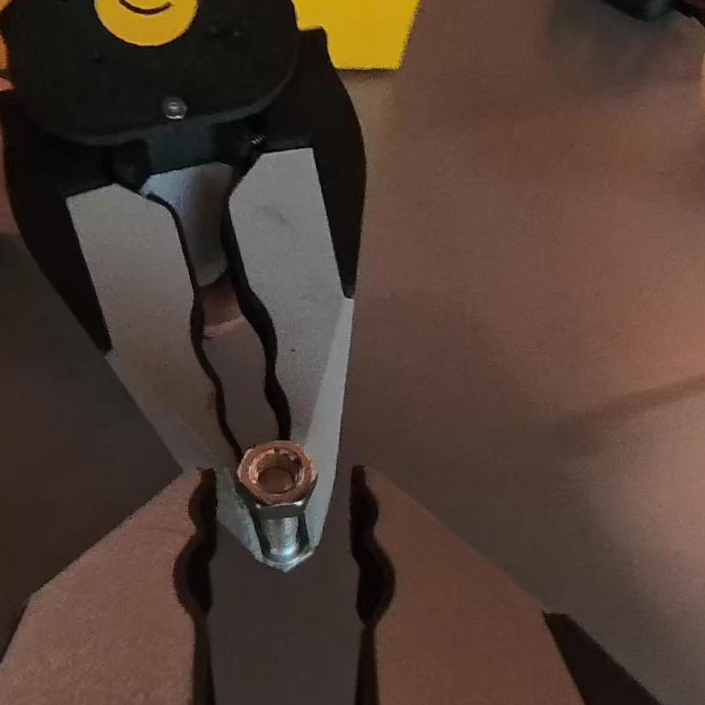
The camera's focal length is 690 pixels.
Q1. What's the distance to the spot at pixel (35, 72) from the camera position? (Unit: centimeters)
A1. Roughly 19.1 cm.

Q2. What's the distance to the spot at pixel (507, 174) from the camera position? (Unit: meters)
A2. Its depth is about 0.419 m.

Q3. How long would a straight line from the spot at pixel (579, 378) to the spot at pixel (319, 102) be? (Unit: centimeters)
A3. I'd say 18.2 cm.

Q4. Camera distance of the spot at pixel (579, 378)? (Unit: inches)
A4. I'd estimate 12.9 in.

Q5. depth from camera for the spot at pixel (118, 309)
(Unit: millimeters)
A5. Close to 177 mm.

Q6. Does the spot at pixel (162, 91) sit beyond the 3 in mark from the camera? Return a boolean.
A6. True

